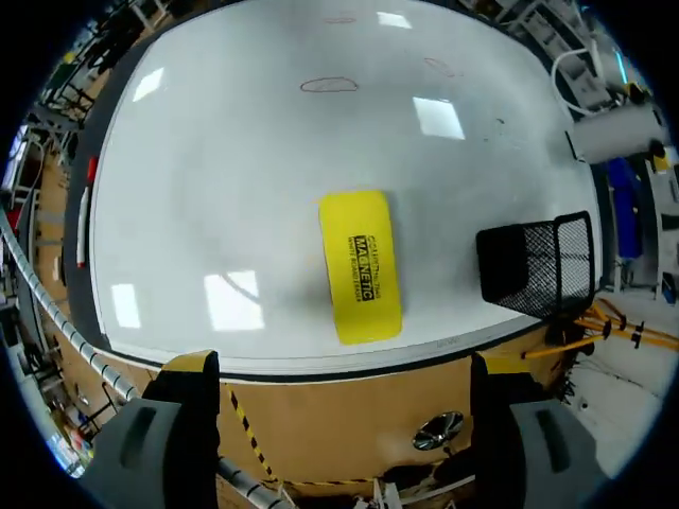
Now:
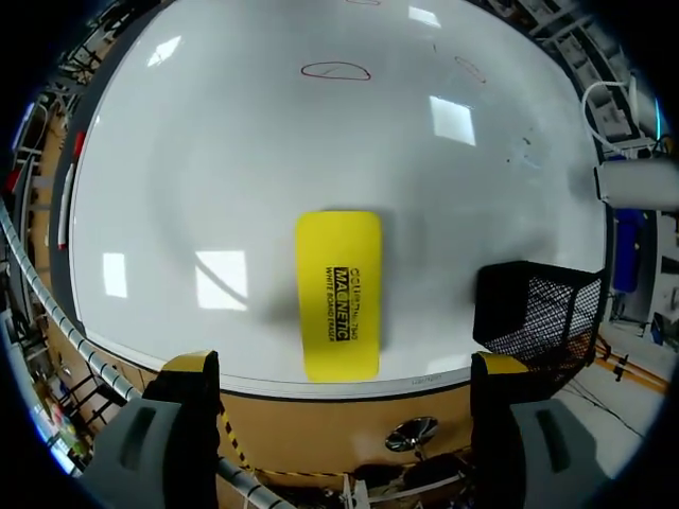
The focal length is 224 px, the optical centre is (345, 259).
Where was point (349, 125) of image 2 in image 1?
[350, 128]
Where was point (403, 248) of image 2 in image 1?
[408, 222]
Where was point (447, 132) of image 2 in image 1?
[433, 127]
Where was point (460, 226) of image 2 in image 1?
[454, 200]
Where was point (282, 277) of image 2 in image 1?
[309, 256]
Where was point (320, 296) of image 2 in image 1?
[345, 263]
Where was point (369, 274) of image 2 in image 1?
[383, 241]
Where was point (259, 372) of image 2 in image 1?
[292, 351]
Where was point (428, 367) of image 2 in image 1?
[448, 329]
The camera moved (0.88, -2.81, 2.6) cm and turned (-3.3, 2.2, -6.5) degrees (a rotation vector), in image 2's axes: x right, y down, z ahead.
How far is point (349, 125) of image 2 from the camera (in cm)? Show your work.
Match in image 1: (350, 128)
Lens distortion: too large to triangulate
Estimated depth ≈ 14.4 cm
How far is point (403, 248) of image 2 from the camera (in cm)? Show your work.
Match in image 1: (408, 222)
Lens distortion: small
Without the rotation = (408, 222) rotated by (3.3, -2.2, 6.5) degrees = (404, 216)
Disparity in y = 216 − 248 = -32 px
Pixels from centre = 216 − 259 = -43 px
Depth = (focal length × move down − pixels from centre × move ahead) / disparity = (224 × (-2.81) − (-43) × 2.6) / (-32) = (-629.44 − (-111.8)) / (-32) = -517.64 / (-32) = 16.2 cm
